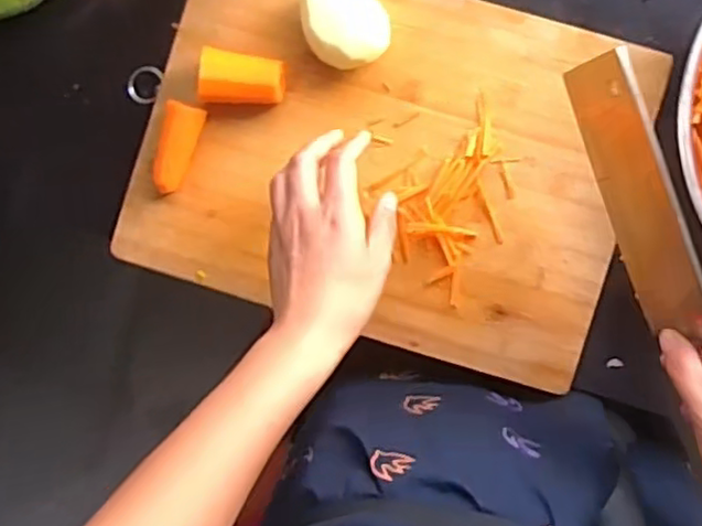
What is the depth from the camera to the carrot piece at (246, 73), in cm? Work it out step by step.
Edges: (197, 75), (286, 79)
Physical size across the view ≈ 6.7 cm
Size in pixels = √((286 − 197)² + (79 − 75)²) = 89 px
Focal length ≈ 720 px
Distance from the camera = focal length × physical size / size in pixels = 720 × 6.7 / 89 = 54.2 cm
